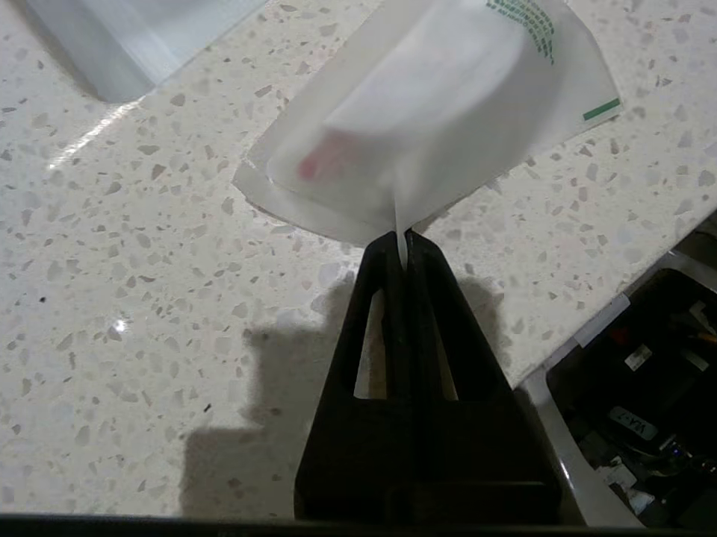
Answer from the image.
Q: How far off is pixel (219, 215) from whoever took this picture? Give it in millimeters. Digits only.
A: 134
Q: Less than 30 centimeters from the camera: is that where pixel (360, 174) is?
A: Yes.
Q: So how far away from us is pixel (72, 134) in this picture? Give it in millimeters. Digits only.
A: 140
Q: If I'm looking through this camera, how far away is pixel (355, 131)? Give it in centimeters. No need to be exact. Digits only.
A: 13
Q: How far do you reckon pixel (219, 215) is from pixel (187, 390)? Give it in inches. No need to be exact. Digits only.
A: 2
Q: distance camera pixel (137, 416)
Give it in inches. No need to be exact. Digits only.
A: 5
